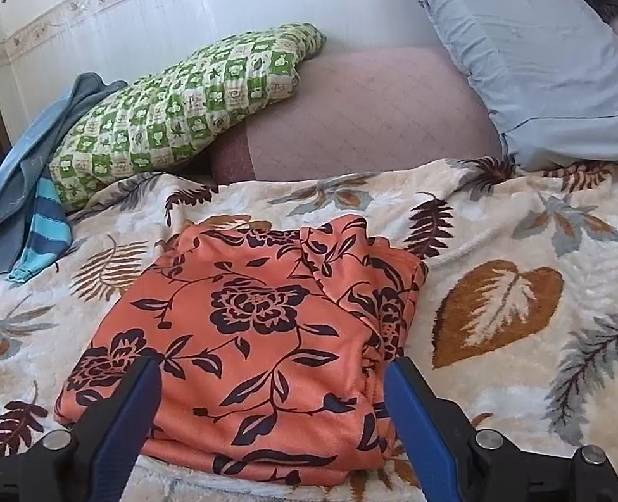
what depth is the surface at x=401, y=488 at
Approximately 18.6cm.
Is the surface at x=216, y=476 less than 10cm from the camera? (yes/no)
No.
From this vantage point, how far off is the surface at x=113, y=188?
Approximately 64.0cm.
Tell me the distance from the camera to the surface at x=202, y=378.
Approximately 24.2cm.
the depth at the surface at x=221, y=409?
Approximately 22.2cm.
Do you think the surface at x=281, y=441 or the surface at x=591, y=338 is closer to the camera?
The surface at x=281, y=441.
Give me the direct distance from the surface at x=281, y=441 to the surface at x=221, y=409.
Approximately 4.9cm.
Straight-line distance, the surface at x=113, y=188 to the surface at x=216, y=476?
Approximately 58.7cm.
